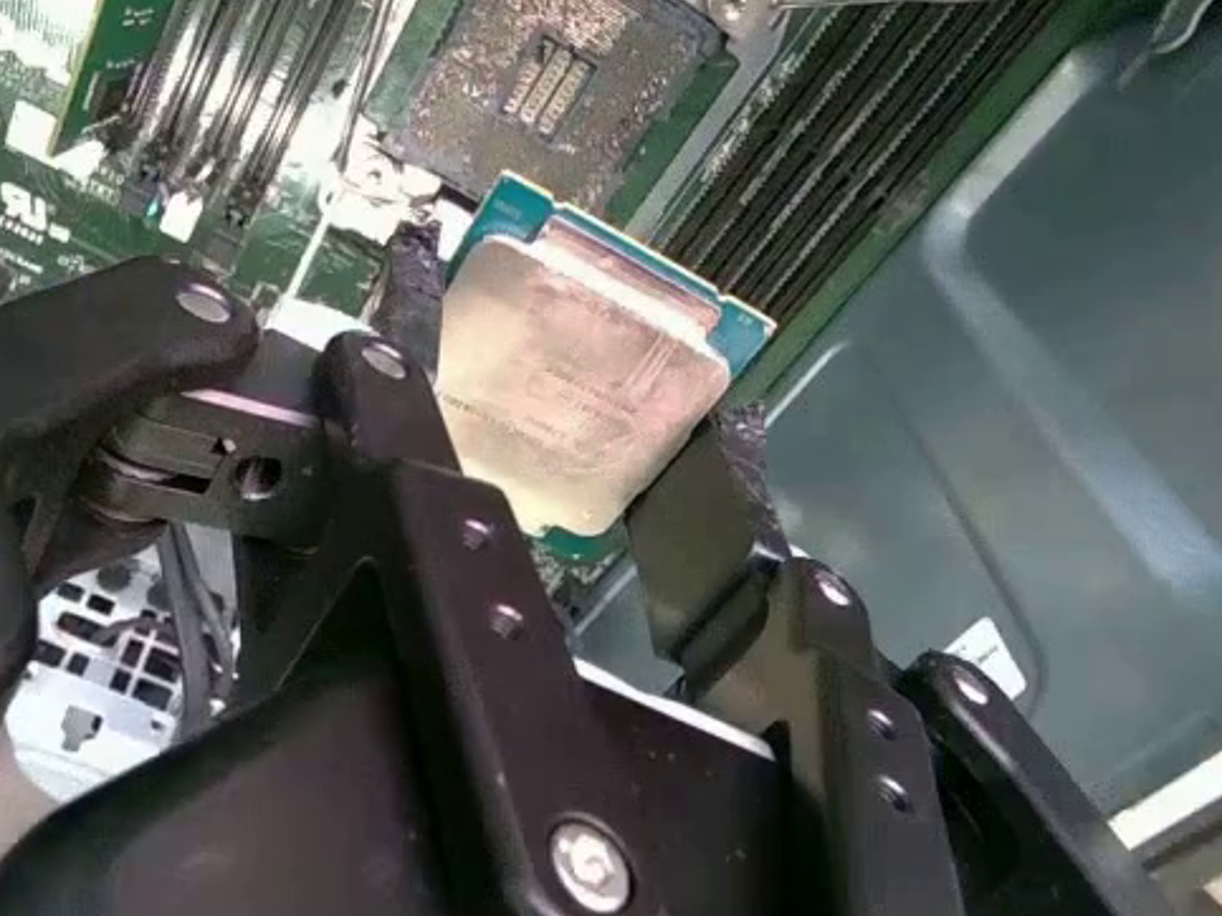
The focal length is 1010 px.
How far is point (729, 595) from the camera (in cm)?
12.9
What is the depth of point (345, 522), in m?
0.094
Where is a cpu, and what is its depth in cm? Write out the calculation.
Location: (580, 355)
Endpoints: (442, 308), (681, 445)
Size in pixels = √((681 - 442)² + (445 - 308)²) = 275 px
Actual size ≈ 4.1 cm
Depth = focal length · actual size / size in pixels = 1010 · 4.1 / 275 = 15.1 cm
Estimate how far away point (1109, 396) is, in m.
0.197
